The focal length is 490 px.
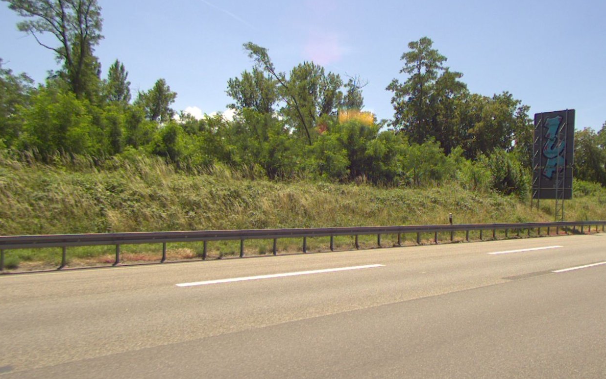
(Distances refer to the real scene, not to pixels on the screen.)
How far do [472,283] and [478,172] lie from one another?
89.3ft

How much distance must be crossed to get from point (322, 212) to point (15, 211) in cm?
1172

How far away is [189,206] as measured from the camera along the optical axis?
17.7 m

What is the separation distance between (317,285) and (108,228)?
27.5 feet

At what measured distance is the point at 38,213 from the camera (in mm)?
14545

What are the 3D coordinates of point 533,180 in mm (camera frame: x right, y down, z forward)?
(19628, -710, 40834)

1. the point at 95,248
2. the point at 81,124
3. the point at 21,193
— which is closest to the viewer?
the point at 95,248

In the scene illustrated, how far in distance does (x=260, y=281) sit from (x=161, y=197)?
8.51 metres

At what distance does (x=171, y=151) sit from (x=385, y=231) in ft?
43.0

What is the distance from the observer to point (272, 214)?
19240mm

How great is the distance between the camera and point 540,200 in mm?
38361

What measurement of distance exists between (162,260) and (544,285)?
9957 mm

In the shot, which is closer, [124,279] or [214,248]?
[124,279]

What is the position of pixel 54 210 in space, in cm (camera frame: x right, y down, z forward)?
(-735, 60, 1464)

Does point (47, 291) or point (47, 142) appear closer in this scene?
point (47, 291)

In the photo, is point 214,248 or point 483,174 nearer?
point 214,248

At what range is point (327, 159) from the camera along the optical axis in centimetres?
2920

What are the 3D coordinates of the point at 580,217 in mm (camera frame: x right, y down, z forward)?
(21706, 2146, 37297)

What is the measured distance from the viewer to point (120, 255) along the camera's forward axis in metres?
13.8

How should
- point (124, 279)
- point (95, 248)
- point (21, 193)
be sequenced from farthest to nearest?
point (21, 193) > point (95, 248) > point (124, 279)

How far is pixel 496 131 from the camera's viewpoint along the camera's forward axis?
64981 millimetres

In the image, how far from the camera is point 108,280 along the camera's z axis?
1020 centimetres

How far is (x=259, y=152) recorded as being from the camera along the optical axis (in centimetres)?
3043
